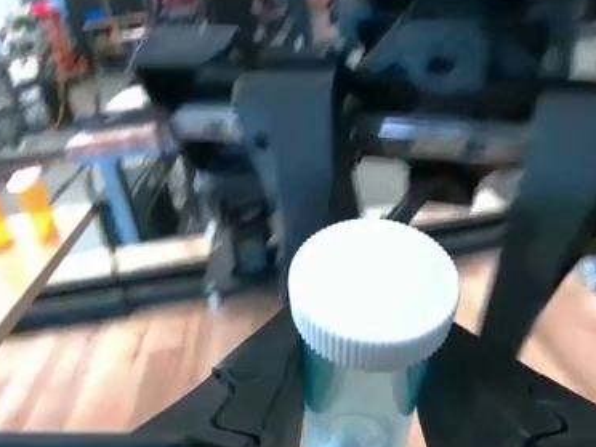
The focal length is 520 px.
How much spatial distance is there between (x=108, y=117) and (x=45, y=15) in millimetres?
4104

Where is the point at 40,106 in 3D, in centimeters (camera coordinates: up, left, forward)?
(111.5, 245.4, 509.2)

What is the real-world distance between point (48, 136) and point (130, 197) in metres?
3.580

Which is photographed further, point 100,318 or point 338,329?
point 100,318

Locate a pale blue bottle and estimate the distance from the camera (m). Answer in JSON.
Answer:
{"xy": [366, 358], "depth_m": 0.075}

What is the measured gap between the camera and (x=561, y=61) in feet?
0.443

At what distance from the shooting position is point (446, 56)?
141 mm

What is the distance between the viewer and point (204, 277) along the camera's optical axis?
25.56 inches

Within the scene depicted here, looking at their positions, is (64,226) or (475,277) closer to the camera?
(64,226)

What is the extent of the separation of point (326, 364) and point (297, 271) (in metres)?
0.015

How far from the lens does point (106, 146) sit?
1.536 meters

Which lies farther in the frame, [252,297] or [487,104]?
[252,297]

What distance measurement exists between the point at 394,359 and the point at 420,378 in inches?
0.55

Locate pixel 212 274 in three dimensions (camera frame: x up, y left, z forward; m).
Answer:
(-0.063, 0.103, 0.636)

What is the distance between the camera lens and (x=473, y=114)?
141mm

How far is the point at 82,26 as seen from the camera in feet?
16.826

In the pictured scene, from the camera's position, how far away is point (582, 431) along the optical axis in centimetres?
5.7

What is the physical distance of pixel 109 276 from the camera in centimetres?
68.2
